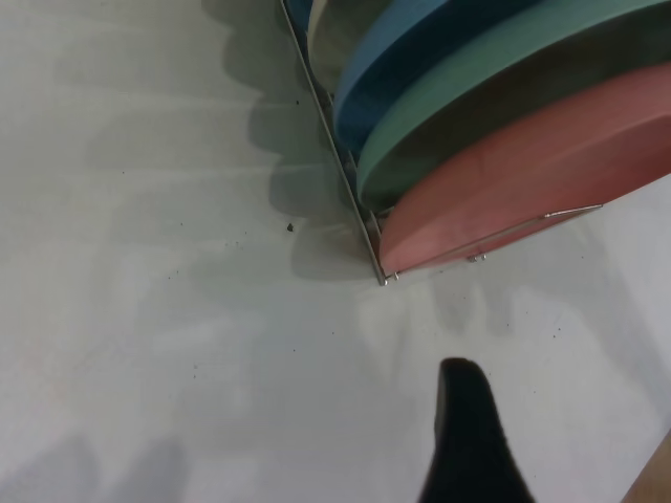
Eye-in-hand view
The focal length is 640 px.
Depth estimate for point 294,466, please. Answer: about 12.3 in
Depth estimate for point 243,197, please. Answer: about 13.1 in
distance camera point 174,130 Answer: about 12.6 in
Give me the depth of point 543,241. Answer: about 18.9 in
